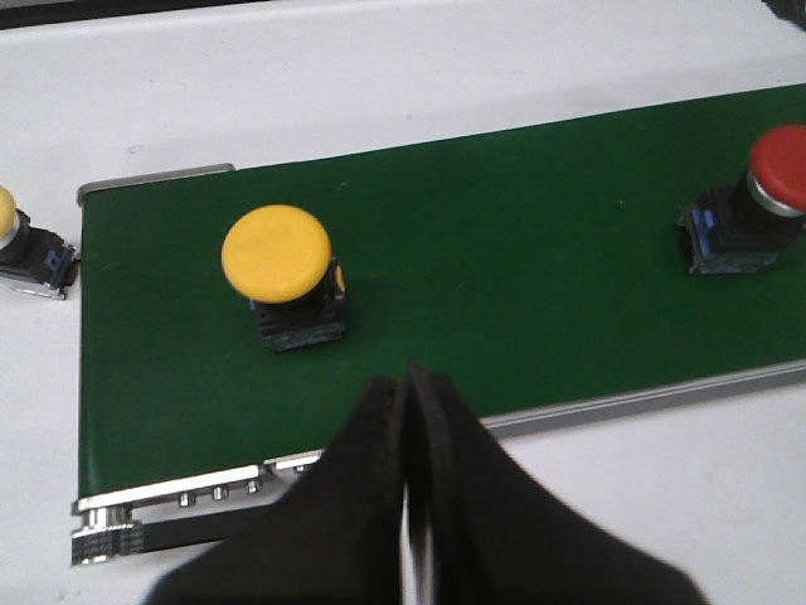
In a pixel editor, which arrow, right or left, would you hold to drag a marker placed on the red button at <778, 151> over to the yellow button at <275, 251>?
Left
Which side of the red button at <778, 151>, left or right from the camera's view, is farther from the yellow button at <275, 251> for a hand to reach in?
Right
